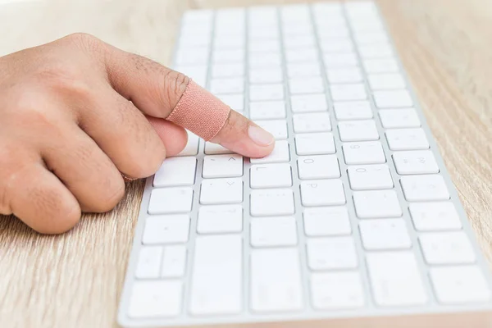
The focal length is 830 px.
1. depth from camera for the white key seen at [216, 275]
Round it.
27 cm.
